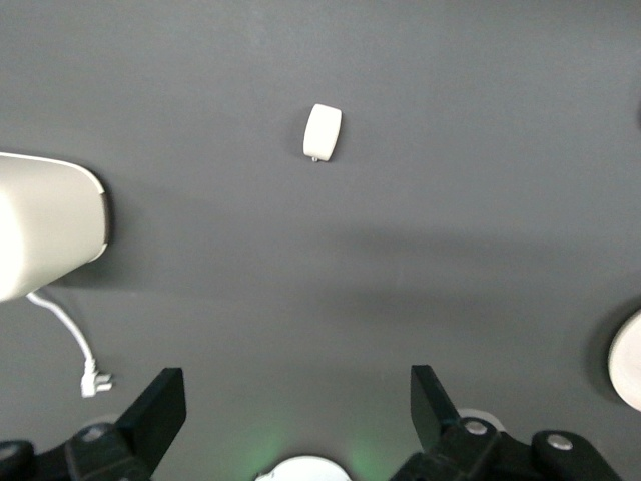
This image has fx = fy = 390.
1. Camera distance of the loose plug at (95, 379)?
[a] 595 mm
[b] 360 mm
a
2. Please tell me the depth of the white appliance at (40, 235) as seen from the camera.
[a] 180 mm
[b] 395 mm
b
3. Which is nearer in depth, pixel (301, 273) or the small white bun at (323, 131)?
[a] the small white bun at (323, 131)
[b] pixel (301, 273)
a
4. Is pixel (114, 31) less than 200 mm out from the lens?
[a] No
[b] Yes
a
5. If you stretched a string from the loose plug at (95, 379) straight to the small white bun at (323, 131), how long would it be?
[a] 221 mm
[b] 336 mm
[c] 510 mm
c
